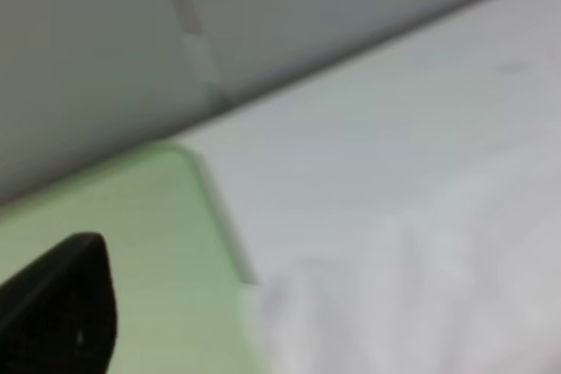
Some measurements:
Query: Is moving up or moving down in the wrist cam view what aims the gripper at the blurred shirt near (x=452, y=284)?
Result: down
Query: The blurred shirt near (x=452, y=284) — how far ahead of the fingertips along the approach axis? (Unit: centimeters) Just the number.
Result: 26.3
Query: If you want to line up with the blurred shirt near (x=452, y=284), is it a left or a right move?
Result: right
